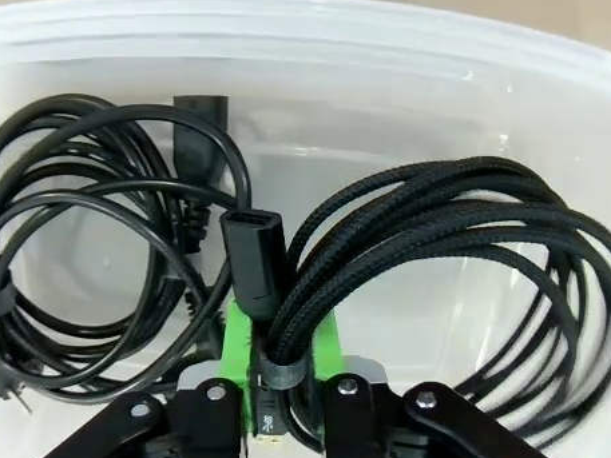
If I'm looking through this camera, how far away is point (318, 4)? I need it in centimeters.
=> approx. 10.3 cm
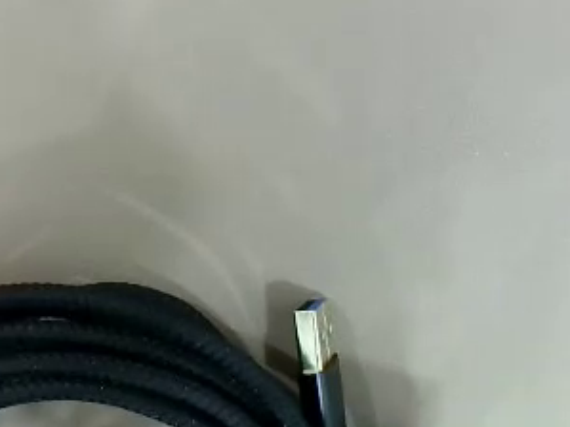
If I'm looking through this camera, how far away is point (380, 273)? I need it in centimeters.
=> approx. 13.8 cm
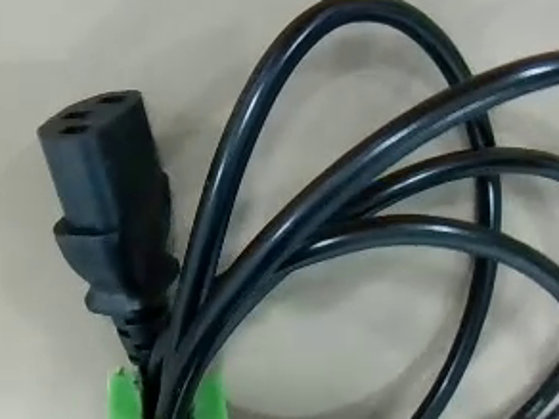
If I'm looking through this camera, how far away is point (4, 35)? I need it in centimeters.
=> approx. 13.0 cm
